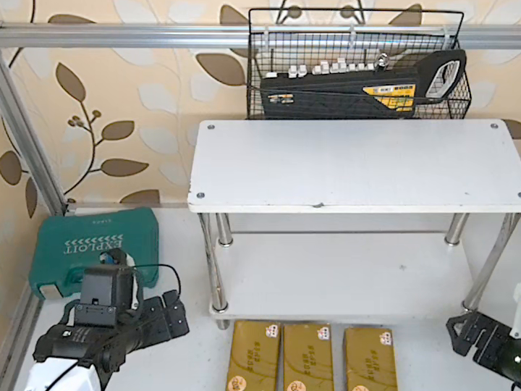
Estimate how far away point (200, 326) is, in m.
1.039
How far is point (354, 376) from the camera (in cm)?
89.3
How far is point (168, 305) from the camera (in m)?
0.771
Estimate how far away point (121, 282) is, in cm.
64.8
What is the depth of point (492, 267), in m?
0.872
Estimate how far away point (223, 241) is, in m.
1.075
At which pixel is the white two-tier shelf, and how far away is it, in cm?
(399, 217), 122.8 cm
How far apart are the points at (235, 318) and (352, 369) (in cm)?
23.1
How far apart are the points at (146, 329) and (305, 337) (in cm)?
31.2
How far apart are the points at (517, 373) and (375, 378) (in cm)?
24.2
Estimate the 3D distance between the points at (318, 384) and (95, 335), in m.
0.416
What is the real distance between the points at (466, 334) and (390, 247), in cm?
35.1
